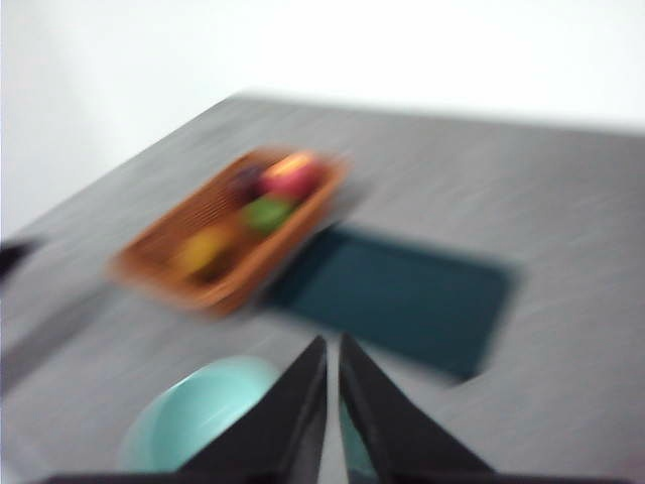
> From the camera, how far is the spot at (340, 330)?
Approximately 50.6 centimetres.
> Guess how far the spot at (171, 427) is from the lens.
That's 39.9 centimetres.
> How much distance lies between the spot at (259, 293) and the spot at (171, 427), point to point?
About 20.4 centimetres.
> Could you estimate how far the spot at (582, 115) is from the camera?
About 73.1 centimetres from the camera.
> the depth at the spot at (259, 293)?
About 57.3 centimetres.
